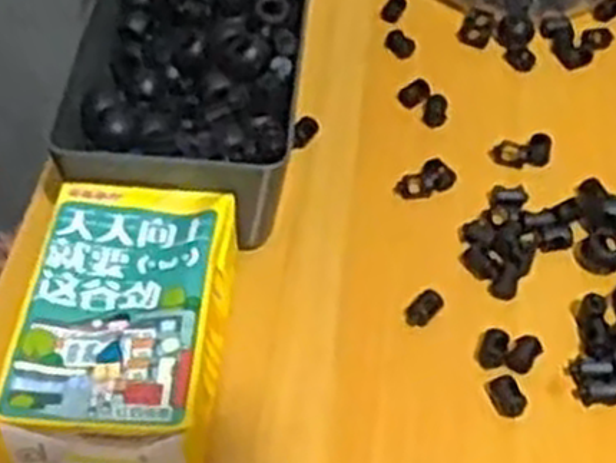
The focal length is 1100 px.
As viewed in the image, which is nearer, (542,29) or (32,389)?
(32,389)

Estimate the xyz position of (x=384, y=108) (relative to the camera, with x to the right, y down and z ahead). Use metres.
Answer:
(0.035, -0.056, 0.505)

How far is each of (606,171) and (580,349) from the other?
4.05 inches

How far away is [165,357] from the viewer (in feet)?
1.143

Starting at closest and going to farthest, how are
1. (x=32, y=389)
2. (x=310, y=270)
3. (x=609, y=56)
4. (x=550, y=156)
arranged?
(x=32, y=389) < (x=310, y=270) < (x=550, y=156) < (x=609, y=56)

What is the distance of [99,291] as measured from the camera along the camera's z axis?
1.222 feet

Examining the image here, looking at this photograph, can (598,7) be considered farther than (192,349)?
Yes

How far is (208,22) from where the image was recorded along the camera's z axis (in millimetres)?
467

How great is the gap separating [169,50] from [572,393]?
0.222 meters

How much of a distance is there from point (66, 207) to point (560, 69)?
0.831 feet

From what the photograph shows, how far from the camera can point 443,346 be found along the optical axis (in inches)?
16.14

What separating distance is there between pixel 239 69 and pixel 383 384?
13.9 centimetres

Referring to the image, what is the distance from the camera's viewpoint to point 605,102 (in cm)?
51.3

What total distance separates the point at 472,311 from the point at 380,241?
0.050m

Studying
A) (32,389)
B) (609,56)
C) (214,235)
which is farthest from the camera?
(609,56)

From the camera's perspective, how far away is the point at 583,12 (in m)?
0.551

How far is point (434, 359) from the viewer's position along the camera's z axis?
40.6cm

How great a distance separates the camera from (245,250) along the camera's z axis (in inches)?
17.25

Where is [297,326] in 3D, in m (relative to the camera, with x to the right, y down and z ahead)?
(-0.004, 0.036, 0.414)

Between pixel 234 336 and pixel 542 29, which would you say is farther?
pixel 542 29

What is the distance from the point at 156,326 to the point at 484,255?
14.6 cm

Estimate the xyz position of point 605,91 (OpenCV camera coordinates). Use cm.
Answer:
(13.9, -6.6, 51.8)

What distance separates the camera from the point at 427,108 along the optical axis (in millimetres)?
503
